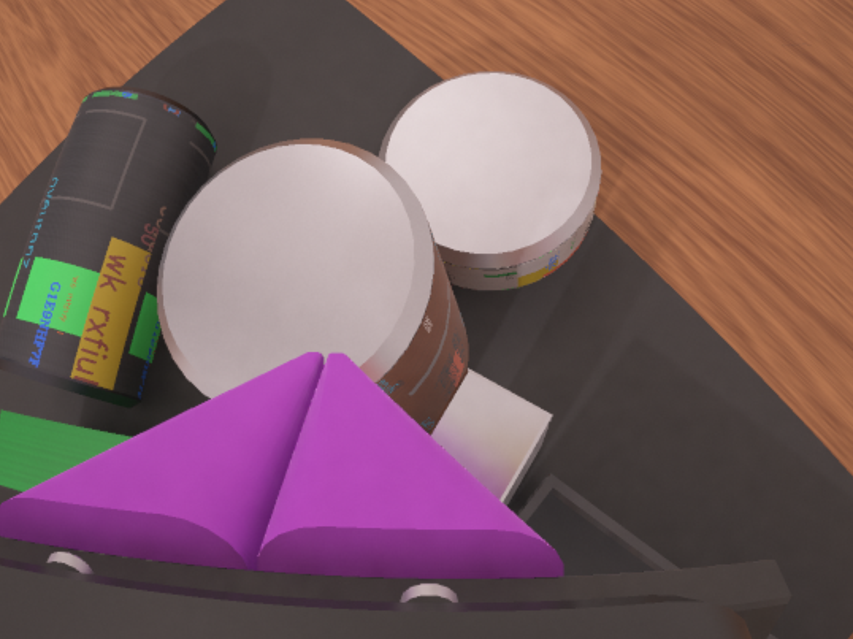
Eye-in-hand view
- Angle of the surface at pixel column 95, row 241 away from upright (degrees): 58
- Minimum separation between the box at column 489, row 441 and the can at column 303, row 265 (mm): 14
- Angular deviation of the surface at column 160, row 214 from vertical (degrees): 19
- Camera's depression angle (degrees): 73
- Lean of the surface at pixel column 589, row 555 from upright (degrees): 90
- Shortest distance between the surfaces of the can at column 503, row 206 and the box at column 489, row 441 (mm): 49
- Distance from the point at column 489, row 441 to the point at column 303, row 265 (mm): 60
